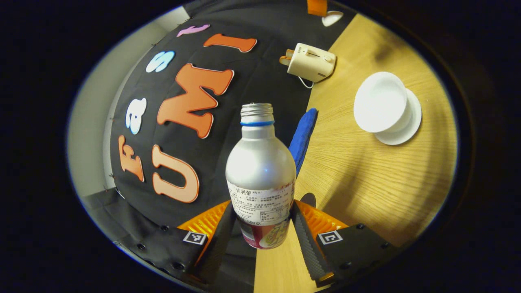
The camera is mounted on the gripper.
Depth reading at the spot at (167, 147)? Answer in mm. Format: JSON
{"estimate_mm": 463}
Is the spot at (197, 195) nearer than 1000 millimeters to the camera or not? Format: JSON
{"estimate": true}
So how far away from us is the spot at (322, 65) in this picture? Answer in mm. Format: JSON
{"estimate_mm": 278}
